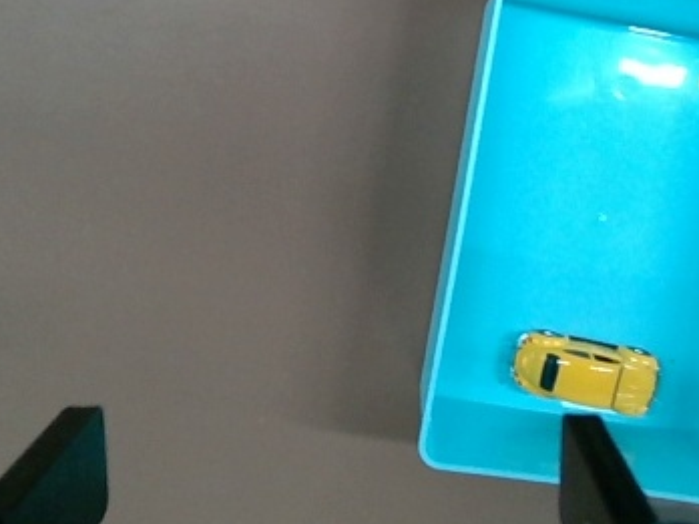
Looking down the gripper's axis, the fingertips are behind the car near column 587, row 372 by 0.371 metres.
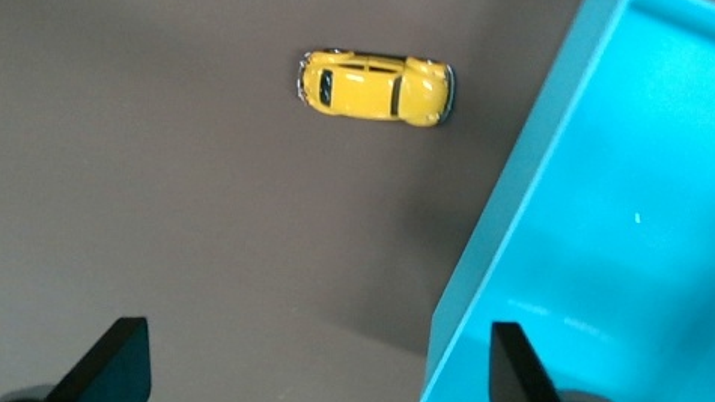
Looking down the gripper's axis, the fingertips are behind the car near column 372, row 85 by 0.254 metres.
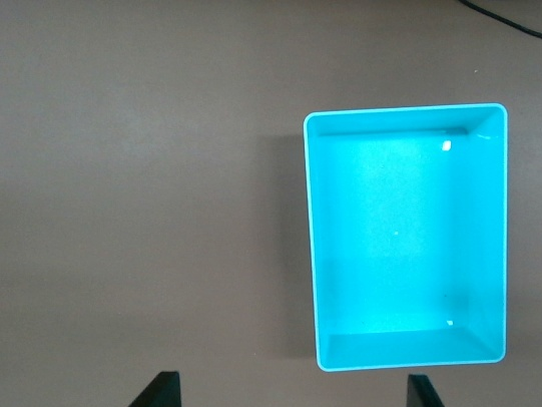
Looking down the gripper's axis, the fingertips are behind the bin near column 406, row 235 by 0.406 metres.
